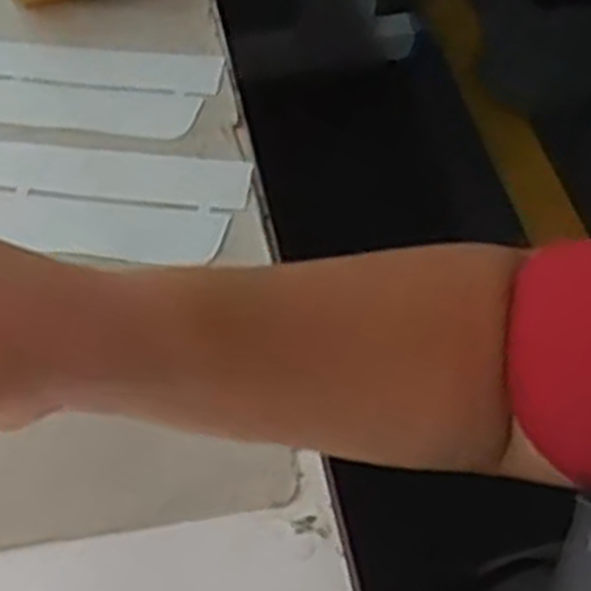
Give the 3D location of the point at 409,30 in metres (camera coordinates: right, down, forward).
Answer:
(0.207, -0.480, 1.812)

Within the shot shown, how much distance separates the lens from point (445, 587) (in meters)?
0.573

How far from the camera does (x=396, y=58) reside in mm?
1805

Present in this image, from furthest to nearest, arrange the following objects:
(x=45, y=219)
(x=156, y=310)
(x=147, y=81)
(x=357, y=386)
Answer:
1. (x=147, y=81)
2. (x=45, y=219)
3. (x=357, y=386)
4. (x=156, y=310)

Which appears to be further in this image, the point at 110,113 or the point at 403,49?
the point at 403,49

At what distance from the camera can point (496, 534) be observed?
0.588 m

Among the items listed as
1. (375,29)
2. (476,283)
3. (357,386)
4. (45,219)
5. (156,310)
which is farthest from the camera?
(375,29)

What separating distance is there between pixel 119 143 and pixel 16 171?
0.058m

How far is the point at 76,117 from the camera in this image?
0.550 meters

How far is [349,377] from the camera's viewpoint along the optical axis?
32.7 cm

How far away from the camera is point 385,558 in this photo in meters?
0.576

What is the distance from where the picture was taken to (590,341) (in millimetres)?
335

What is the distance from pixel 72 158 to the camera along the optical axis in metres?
0.528

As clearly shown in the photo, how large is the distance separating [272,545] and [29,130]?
0.275 m

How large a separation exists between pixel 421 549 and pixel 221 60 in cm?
30.4

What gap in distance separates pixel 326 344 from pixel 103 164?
9.91 inches

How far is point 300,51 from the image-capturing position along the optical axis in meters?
1.718

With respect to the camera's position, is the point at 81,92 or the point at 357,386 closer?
the point at 357,386

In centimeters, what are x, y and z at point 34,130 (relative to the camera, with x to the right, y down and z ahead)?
(-14.5, -9.2, 54.1)

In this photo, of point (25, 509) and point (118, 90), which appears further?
point (118, 90)

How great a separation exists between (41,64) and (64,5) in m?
0.054

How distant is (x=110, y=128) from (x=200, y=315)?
0.283 m

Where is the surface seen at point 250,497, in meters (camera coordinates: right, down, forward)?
(-0.019, 0.083, 0.412)
